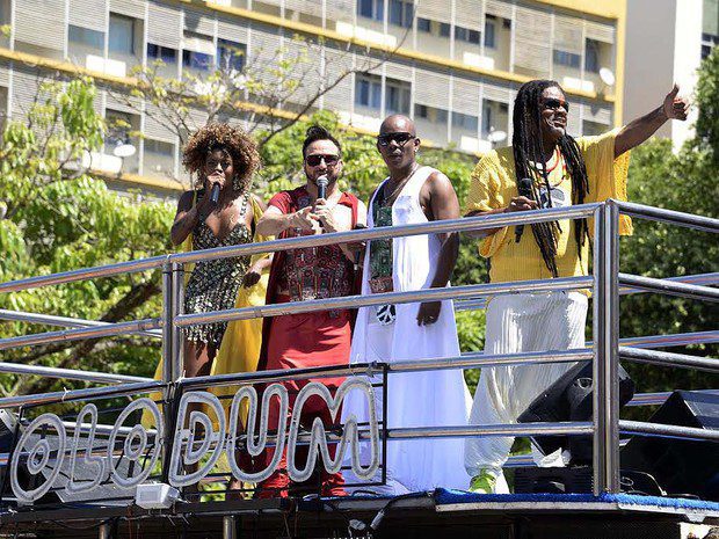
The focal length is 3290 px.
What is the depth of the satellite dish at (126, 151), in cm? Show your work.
Endpoints: (113, 150), (136, 150)
True size: about 38.2 cm
Size in pixels = 136 - 113 = 23 px
Depth = focal length * true size / size in pixels = 3290 * 38.2 / 23 = 5464.3 cm
